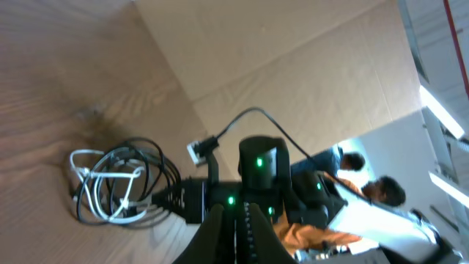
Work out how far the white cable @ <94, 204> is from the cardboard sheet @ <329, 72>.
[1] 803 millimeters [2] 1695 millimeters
1
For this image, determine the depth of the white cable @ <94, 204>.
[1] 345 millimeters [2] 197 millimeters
1
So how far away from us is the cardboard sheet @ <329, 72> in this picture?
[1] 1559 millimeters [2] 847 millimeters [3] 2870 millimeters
2
